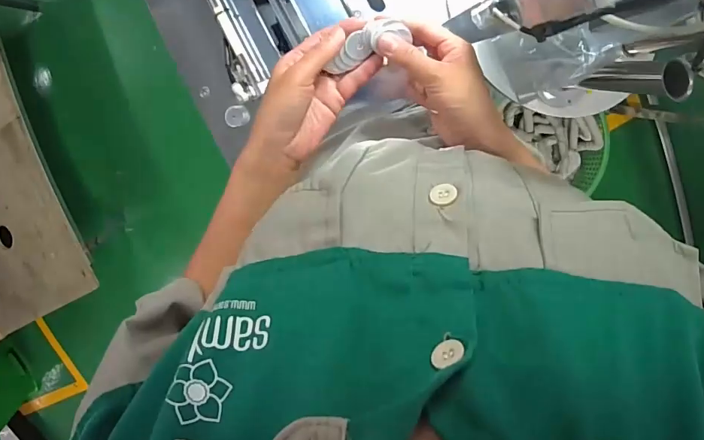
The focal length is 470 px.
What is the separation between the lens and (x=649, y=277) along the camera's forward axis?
0.723 feet

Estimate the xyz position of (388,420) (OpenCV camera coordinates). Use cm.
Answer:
(1.2, 7.1, 15.3)

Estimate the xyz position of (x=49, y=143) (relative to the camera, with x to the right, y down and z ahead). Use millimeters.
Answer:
(-1136, -275, 1447)

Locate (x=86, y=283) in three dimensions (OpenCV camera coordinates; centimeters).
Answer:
(-75.8, 18.4, 116.0)

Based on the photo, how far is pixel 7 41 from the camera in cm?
147.7

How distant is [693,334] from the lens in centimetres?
19.8

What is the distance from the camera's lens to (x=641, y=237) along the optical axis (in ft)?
0.769

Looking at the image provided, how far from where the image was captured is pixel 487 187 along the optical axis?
25.4cm

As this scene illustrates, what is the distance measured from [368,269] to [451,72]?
0.218 m

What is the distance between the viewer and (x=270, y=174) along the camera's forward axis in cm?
37.8

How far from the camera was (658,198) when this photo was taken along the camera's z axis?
1412 mm

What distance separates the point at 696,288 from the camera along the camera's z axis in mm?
228

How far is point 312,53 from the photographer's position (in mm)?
369
